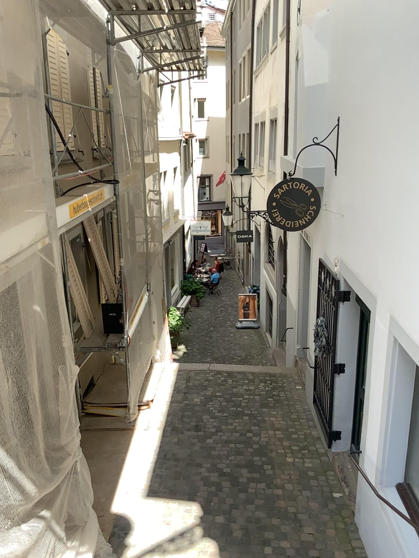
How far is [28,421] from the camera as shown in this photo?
114 inches

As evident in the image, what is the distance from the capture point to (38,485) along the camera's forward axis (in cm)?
300

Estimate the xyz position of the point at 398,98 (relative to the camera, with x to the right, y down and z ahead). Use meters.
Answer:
(1.25, -1.19, 3.24)

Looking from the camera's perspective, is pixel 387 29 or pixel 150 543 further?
pixel 150 543

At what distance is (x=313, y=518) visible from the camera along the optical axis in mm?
4653

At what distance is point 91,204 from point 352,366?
292cm

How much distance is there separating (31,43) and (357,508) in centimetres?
445

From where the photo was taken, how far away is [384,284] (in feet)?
11.8

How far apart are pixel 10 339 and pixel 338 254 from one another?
3.35 m

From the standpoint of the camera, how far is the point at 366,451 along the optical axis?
165 inches

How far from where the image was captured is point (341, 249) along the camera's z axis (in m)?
4.84

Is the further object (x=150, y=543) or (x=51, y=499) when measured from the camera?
(x=150, y=543)

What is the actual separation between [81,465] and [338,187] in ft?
11.5

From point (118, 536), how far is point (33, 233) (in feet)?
9.62

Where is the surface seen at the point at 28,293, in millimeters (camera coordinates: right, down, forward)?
(-1081, 86, 2928)

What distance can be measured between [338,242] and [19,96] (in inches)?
128

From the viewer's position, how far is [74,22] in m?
4.24

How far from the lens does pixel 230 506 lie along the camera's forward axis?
482 centimetres

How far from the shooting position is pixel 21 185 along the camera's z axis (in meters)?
2.77

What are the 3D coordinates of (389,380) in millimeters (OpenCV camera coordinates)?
(1332, 753, 3621)
